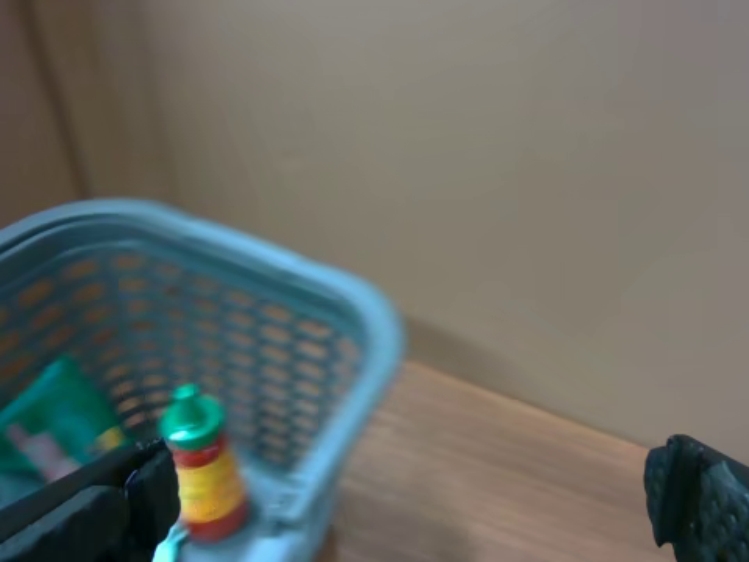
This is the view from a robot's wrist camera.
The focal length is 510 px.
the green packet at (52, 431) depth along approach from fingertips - 236 mm.
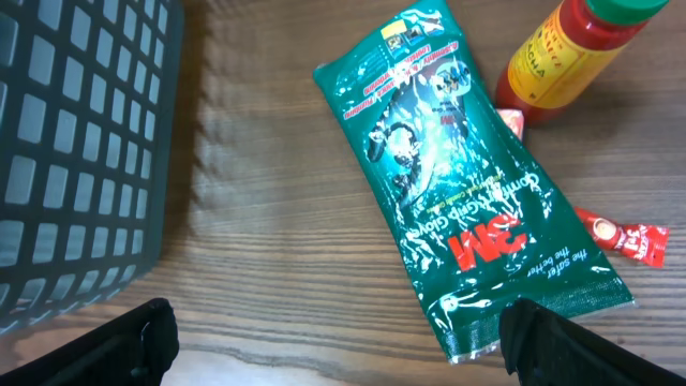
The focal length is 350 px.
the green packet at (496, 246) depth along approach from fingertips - 155 mm.
